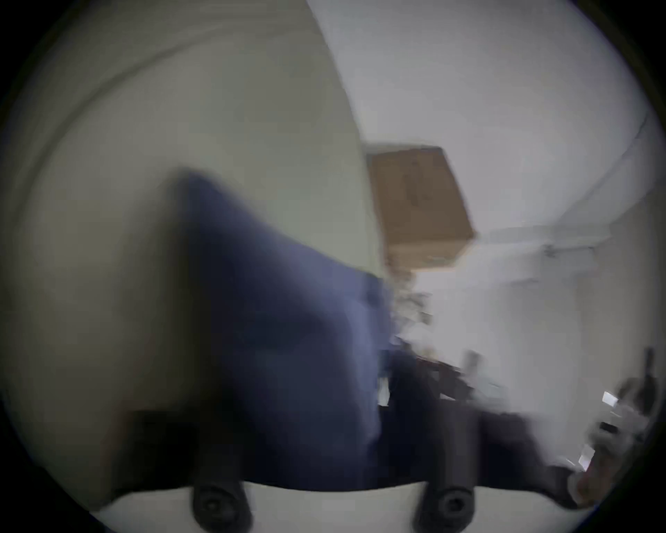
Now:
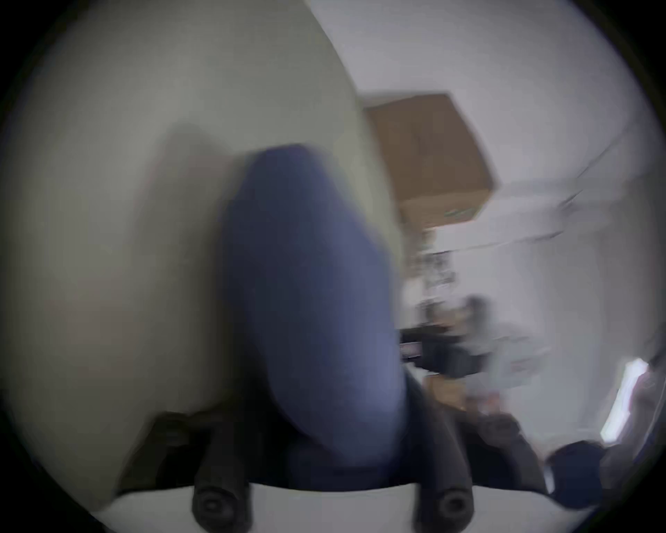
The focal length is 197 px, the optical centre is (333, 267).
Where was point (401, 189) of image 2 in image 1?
[389, 234]
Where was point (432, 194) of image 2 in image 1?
[416, 241]
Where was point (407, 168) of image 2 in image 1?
[397, 215]
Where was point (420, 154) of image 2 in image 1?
[410, 204]
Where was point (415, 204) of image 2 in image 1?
[399, 248]
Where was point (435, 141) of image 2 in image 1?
[425, 193]
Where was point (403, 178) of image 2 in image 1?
[392, 224]
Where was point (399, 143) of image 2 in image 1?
[393, 191]
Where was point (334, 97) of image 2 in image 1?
[353, 156]
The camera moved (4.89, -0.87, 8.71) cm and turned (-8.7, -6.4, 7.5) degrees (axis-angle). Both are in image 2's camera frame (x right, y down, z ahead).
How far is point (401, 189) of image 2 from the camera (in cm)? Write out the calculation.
Match in image 1: (389, 234)
Lens distortion: too large to triangulate
Depth by eye: about 75.0 cm
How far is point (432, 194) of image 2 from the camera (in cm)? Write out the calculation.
Match in image 1: (416, 241)
Lens distortion: too large to triangulate
Depth by eye: about 69.4 cm
